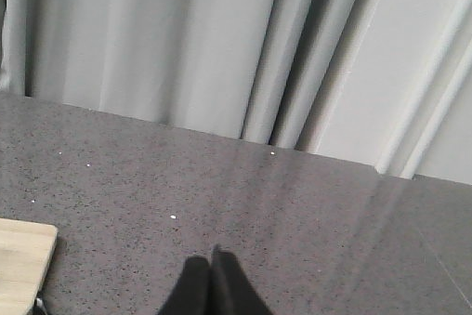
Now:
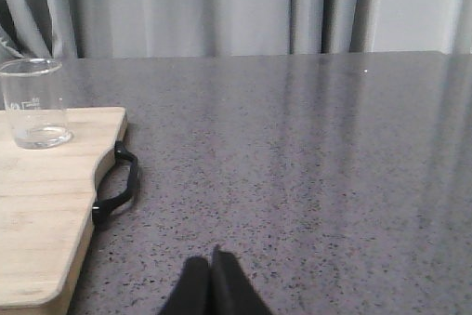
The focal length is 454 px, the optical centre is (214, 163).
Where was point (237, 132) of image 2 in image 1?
[164, 276]
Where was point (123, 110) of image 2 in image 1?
[54, 232]
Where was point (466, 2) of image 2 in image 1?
[409, 131]
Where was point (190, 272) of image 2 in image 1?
on the gripper
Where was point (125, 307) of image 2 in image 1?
out of view
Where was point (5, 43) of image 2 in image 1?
out of view
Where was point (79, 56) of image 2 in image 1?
[26, 94]
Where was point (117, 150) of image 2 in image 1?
[36, 304]
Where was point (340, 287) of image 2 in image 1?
out of view
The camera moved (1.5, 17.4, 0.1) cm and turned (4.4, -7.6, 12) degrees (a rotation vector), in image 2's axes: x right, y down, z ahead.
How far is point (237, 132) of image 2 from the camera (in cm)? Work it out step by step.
Same point in image 1: (164, 276)
Lens distortion: small
Corrected for the turn = (164, 276) rotated by (-4.4, 7.6, -12) degrees = (252, 315)
Shift in y = 315 - 132 = 183 px
Pixels from centre = 315 - 163 = 152 px
Depth = (focal length * move down - pixels from centre * move ahead) / shift = (454 * 17.4 - 152 * 0.1) / 183 = (7899.6 - 15.2) / 183 = 7884.4 / 183 = 43.1 cm
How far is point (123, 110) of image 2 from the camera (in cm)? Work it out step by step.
Same point in image 1: (54, 232)
Lens distortion: small
Corrected for the turn = (54, 232) rotated by (-4.4, 7.6, -12) degrees = (137, 290)
Shift in y = 290 - 110 = 180 px
Pixels from centre = 290 - 163 = 127 px
Depth = (focal length * move down - pixels from centre * move ahead) / shift = (454 * 17.4 - 127 * 0.1) / 180 = (7899.6 - 12.7) / 180 = 7886.9 / 180 = 43.8 cm
